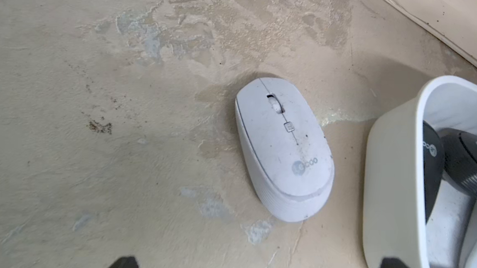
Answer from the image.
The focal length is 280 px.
Width-wise, the white mouse seen at <284, 144> comes in at 57 millimetres.
At full length, the white mouse seen at <284, 144> measures close to 97 millimetres.
